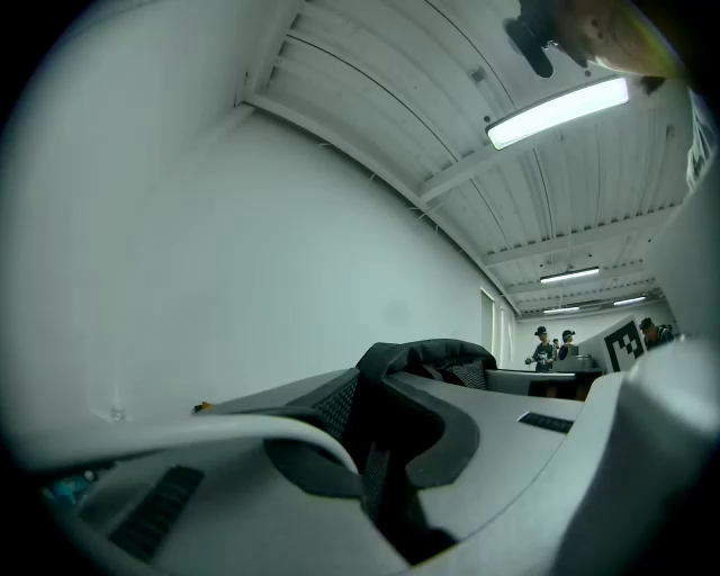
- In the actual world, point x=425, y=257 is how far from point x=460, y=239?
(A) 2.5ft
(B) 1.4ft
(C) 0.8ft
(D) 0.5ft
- (A)
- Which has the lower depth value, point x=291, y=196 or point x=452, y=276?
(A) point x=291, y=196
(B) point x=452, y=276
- (A)
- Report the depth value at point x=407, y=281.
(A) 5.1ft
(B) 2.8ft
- (A)
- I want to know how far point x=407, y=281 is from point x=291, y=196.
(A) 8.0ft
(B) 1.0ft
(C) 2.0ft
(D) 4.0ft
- (D)
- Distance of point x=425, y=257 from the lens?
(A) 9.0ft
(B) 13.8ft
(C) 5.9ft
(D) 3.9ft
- (C)
